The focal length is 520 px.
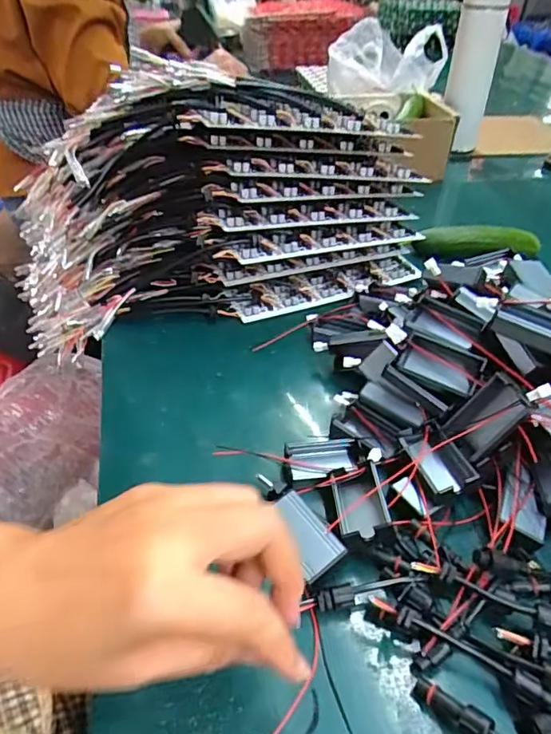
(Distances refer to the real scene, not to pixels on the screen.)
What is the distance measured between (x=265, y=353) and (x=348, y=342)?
0.077 meters

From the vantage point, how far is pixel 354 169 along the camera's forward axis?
50.2 cm

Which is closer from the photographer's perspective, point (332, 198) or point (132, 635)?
point (132, 635)

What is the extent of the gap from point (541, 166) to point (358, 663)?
0.839 meters

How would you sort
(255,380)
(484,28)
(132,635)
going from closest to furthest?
(132,635)
(255,380)
(484,28)

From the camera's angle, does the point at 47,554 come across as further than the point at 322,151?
No

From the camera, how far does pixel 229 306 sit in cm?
48.5

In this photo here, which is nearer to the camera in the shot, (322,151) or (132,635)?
(132,635)

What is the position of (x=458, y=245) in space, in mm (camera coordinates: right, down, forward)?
(205, -136, 580)

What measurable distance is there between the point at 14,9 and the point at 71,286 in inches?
24.10

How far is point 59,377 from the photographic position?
23.30 inches

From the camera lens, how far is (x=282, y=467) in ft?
1.129

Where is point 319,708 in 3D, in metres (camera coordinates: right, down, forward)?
(0.021, 0.165, 0.250)

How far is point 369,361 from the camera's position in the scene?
390 mm

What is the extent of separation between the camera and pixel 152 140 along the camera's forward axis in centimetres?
44.8

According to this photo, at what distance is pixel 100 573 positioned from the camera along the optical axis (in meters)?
0.196

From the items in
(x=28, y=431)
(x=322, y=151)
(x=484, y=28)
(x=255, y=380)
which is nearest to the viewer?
(x=255, y=380)

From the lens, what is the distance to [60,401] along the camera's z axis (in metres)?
0.606

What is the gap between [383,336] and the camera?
0.401m

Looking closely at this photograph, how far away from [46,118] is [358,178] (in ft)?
2.364

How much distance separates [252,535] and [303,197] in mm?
352

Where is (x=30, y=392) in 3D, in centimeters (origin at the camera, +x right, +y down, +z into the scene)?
(-27.9, 2.9, 59.1)

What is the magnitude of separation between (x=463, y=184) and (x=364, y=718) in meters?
0.785
